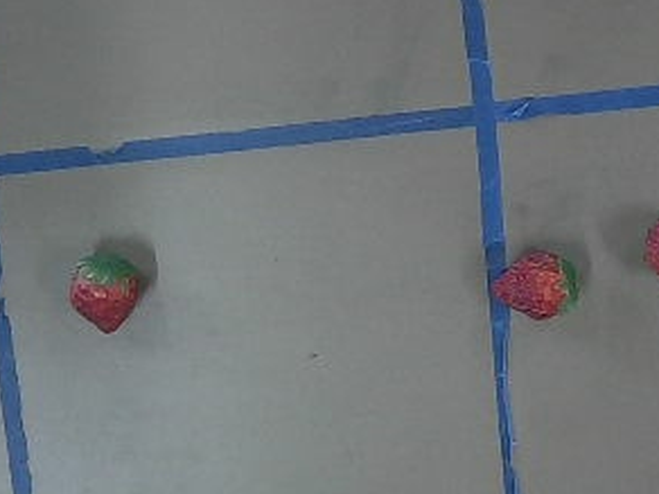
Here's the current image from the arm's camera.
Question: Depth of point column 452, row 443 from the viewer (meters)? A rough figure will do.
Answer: 0.52 m

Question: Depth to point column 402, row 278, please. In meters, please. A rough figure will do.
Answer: 0.51 m

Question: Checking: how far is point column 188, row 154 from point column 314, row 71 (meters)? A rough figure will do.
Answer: 0.07 m

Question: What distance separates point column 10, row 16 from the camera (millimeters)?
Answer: 493 mm

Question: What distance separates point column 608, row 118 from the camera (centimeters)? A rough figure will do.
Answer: 49 cm

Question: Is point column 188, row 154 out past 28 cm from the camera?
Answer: yes

